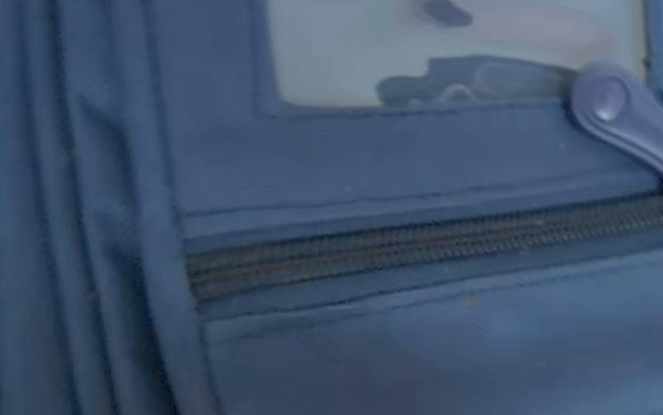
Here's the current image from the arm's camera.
Distance from pixel [75, 30] to pixel [587, 412], in m? Number only. -> 0.103
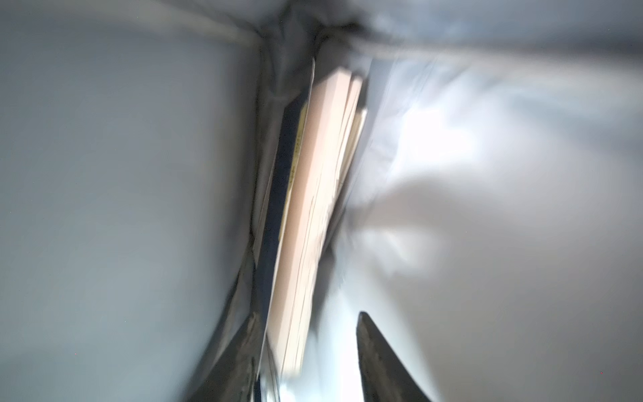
Distance from pixel [383, 348] to pixel [218, 367], in m? Number only. -> 0.050
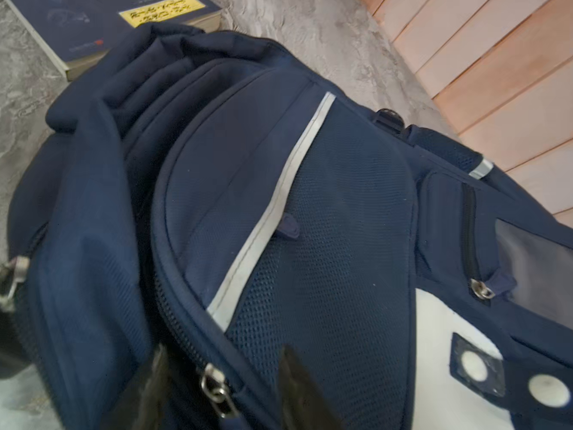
Distance from pixel [384, 61] to pixel [105, 203], in m? Number only. -> 0.474
